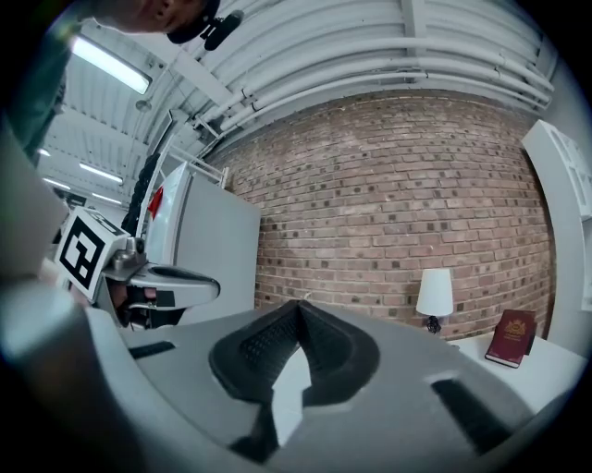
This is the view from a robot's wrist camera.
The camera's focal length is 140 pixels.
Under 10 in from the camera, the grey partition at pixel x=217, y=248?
No.

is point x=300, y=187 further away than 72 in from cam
No.

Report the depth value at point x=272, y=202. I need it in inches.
40 in.

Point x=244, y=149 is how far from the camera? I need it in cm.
137 cm.

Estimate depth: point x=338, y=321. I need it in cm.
7 cm.

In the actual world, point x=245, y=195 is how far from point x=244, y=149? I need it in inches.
25 in.

